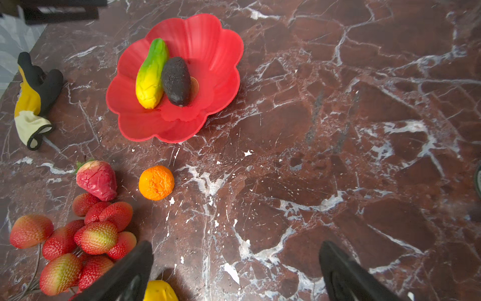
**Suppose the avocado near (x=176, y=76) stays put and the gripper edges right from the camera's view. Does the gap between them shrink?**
no

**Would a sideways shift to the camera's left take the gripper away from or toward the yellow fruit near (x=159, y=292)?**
toward

